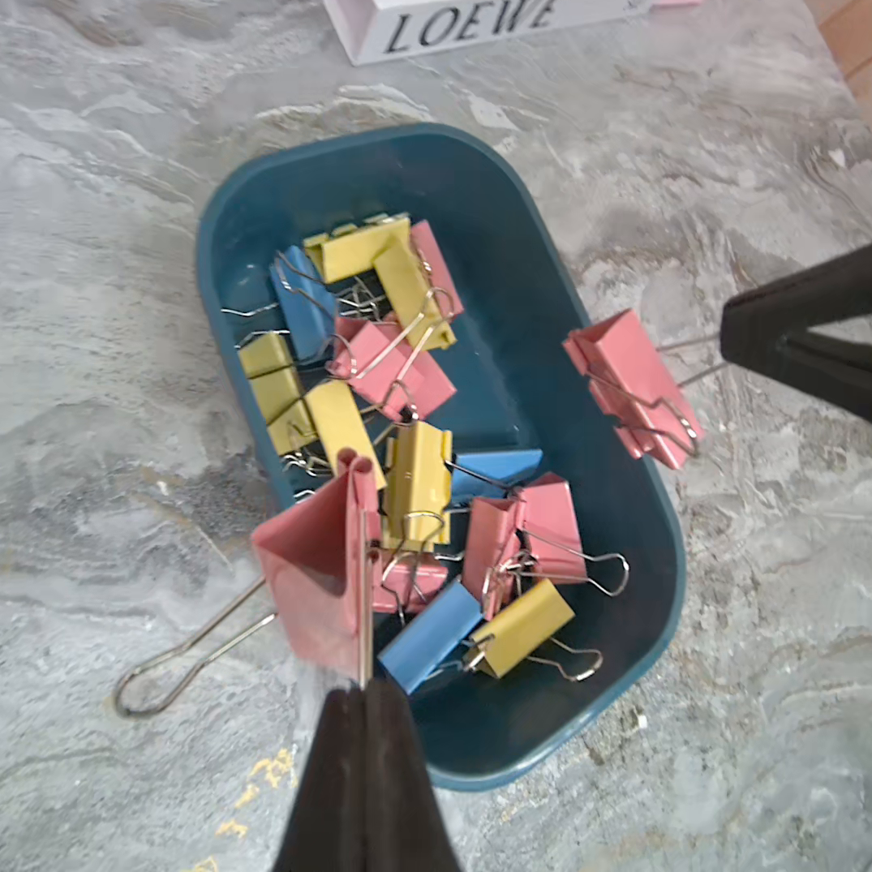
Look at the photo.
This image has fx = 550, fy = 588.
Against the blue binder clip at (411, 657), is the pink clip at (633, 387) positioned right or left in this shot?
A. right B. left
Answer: A.
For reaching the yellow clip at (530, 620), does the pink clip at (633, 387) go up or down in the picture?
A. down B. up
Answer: A.
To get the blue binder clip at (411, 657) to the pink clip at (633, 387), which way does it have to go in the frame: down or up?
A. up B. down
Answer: A.
